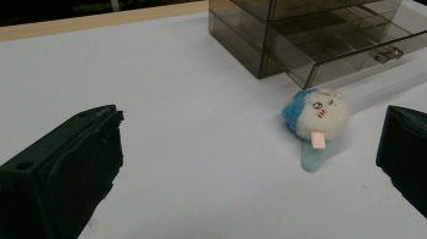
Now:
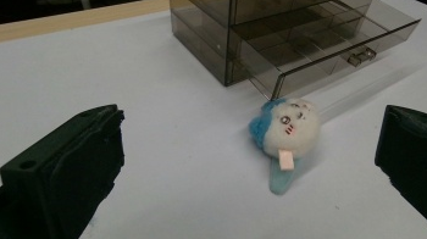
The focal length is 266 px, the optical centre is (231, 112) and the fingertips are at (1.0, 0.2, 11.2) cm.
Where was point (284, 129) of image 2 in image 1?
[317, 113]
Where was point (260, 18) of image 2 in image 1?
[295, 17]
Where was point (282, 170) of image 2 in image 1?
[314, 148]
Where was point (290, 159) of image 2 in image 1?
[322, 140]
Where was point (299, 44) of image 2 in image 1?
[329, 44]
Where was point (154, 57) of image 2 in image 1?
[189, 53]
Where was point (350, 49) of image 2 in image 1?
[378, 47]
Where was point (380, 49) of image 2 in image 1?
[406, 50]
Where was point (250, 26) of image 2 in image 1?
[285, 24]
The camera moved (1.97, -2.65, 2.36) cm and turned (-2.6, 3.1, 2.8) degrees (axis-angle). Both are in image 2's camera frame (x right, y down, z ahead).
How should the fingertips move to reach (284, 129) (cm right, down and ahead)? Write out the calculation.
Match in image 1: (317, 113)
Lens distortion: small
Without the rotation = (317, 113) rotated by (2.6, -3.1, -2.8) degrees = (301, 97)
Shift in y = 97 − 129 = -32 px
Pixels from centre = 97 − 112 = -15 px
Depth = (focal length × move down − pixels from centre × move ahead) ÷ shift = (266 × (-2.65) − (-15) × 2.36) ÷ (-32) = (-704.9 − (-35.4)) ÷ (-32) = -669.5 ÷ (-32) = 20.9 cm
Right of the camera = (x − centre x) × depth ÷ focal length = (284 − 231) × 20.9 ÷ 266 = 4.2 cm
Down from the camera = (y − centre y) × depth ÷ focal length = (129 − 112) × 20.9 ÷ 266 = 1.3 cm
From the fingertips = (right, down, depth) − fingertips = (4.2, 1.3, 20.9) − (1.0, 0.2, 11.2) = (3.2, 1.1, 9.7) cm
Between the fingers? no
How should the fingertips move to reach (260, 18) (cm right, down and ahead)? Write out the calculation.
Match in image 1: (295, 17)
Lens distortion: small
Without the rotation = (295, 17) rotated by (2.6, -3.1, -2.8) degrees = (276, 2)
Shift in x = 276 − 260 = 16 px
Pixels from centre = 276 − 231 = 45 px
Depth = (focal length × move right − pixels from centre × move ahead) ÷ shift = (266 × 1.97 − 45 × 2.36) ÷ 16 = (524.02 − 106.2) ÷ 16 = 417.82 ÷ 16 = 26.1 cm
Right of the camera = (x − centre x) × depth ÷ focal length = (260 − 231) × 26.1 ÷ 266 = 2.8 cm
Down from the camera = (y − centre y) × depth ÷ focal length = (18 − 112) × 26.1 ÷ 266 = -9.2 cm
From the fingertips = (right, down, depth) − fingertips = (2.8, -9.2, 26.1) − (1.0, 0.2, 11.2) = (1.8, -9.4, 14.9) cm
Between the fingers? no
